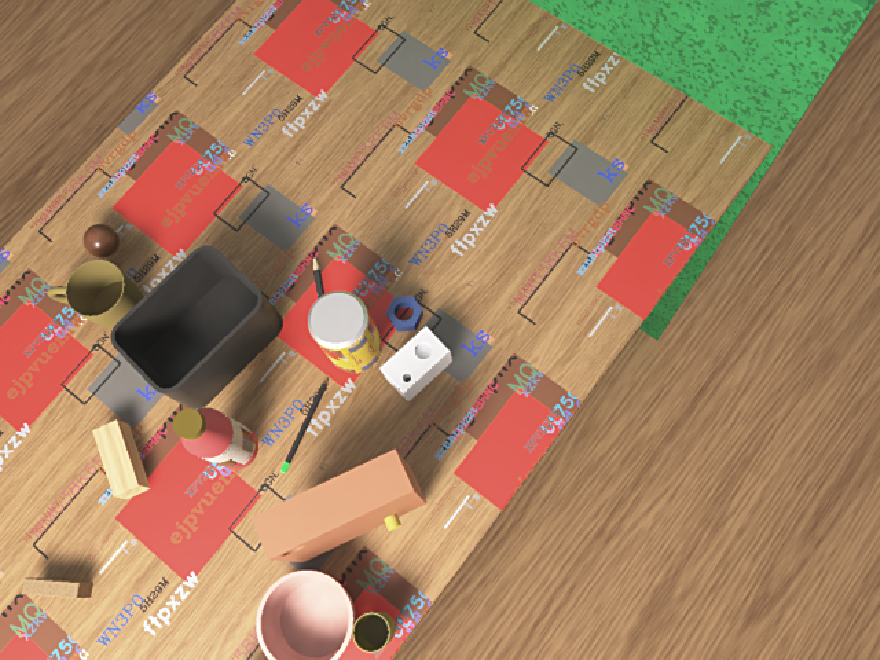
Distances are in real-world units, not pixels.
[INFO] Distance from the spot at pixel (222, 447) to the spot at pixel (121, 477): 164mm
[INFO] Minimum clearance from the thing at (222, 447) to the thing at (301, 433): 35mm
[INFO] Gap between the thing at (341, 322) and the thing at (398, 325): 20mm
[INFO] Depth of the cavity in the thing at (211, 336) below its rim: 90mm
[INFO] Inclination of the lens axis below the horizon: 73°
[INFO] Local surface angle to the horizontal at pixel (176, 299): 90°
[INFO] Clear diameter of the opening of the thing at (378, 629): 37mm
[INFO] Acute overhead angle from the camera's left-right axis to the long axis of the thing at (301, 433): 66°
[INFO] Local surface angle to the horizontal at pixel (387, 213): 0°
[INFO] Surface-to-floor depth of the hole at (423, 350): 8mm
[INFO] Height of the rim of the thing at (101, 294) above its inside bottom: 64mm
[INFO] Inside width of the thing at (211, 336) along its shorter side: 101mm
